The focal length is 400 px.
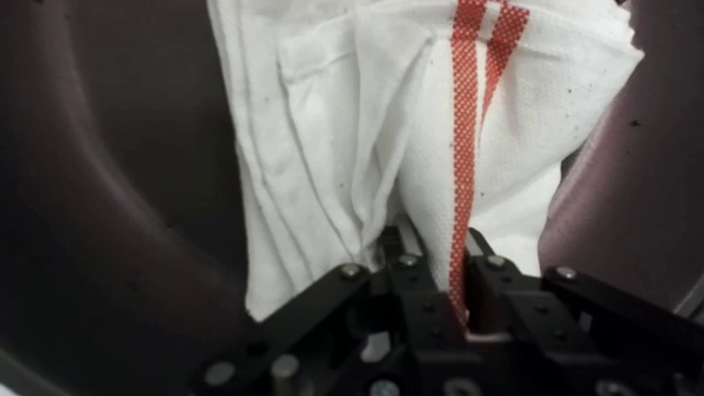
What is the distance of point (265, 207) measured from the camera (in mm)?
153

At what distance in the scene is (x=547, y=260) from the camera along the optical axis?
0.191 m

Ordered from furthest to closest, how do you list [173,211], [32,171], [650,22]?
1. [650,22]
2. [173,211]
3. [32,171]

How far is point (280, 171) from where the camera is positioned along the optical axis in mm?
152

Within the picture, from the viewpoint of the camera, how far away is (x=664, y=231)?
0.589 ft

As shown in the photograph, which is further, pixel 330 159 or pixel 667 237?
pixel 667 237

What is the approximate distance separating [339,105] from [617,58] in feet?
0.319

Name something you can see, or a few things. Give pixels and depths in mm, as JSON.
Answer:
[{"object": "towel", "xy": [418, 137], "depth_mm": 136}]

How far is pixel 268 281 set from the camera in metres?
0.161

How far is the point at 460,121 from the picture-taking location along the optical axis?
136 mm

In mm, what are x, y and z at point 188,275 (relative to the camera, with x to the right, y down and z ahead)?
(-67, 31, 164)

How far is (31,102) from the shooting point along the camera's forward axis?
14.0 centimetres

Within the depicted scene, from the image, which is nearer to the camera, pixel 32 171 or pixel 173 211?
pixel 32 171

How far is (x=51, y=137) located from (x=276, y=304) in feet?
0.331

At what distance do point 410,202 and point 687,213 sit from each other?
0.133 m

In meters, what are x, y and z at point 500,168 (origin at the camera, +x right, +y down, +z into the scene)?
(0.053, -0.011, 0.145)

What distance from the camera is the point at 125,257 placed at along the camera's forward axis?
0.499 ft

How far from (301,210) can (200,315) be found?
0.204 feet
